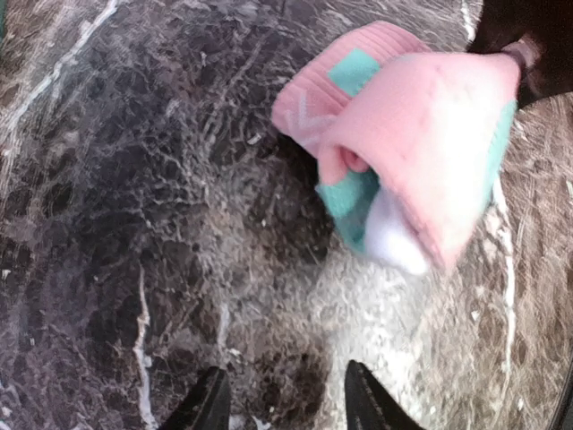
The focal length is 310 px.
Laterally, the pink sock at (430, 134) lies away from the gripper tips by 32 mm to the right.
